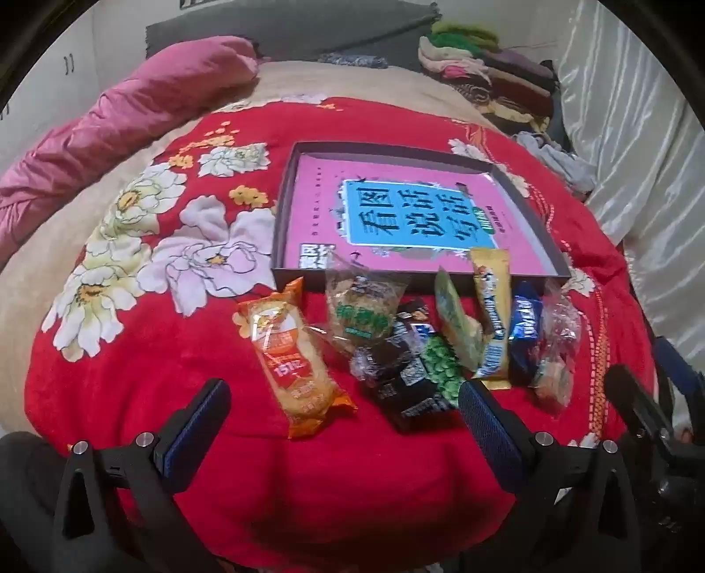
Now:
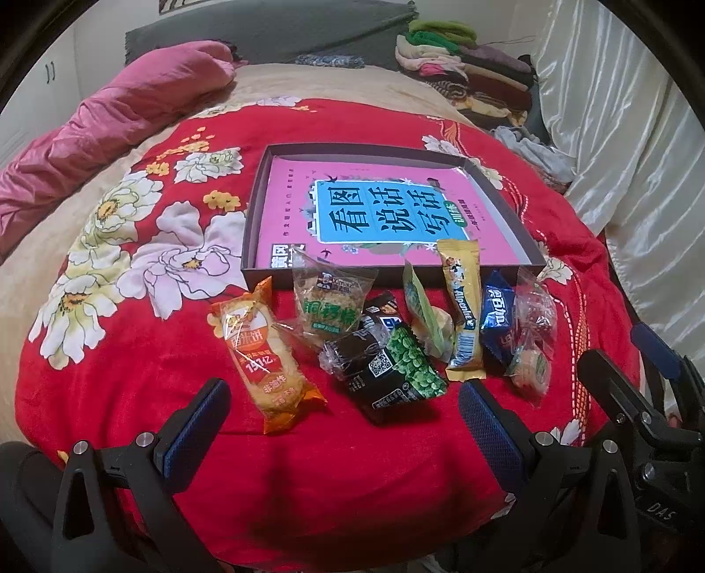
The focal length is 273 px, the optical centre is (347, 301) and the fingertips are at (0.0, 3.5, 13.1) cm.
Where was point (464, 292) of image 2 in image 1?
[494, 301]
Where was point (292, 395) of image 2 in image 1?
[322, 401]
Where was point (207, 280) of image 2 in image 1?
[233, 278]
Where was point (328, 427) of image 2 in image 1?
[354, 434]
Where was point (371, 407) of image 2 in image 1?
[400, 415]
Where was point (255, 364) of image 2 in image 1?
[284, 368]
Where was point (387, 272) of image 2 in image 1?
[419, 278]
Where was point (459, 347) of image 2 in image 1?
[486, 357]
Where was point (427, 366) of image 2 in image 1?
[459, 377]
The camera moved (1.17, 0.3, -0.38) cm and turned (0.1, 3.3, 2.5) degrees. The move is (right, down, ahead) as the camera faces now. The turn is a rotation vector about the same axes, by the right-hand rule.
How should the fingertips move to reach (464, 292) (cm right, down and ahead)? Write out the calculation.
In image 1: (494, 301)
Lens distortion: too large to triangulate
Depth ≈ 19.7 cm
Right of the camera ≈ 9.0 cm
Down from the camera ≈ -0.8 cm
From the fingertips = (right, down, depth) - fingertips = (9.0, -0.8, 19.7) - (0.0, 3.5, 13.1) = (9.0, -4.3, 6.6) cm
If I closed now, would that point be between the fingertips? no
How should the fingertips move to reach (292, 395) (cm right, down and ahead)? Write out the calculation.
In image 1: (322, 401)
Lens distortion: too large to triangulate
Depth ≈ 15.3 cm
Right of the camera ≈ -3.2 cm
Down from the camera ≈ 5.6 cm
From the fingertips = (right, down, depth) - fingertips = (-3.2, 5.6, 15.3) - (0.0, 3.5, 13.1) = (-3.2, 2.1, 2.2) cm
If I closed now, would that point be between the fingertips? no
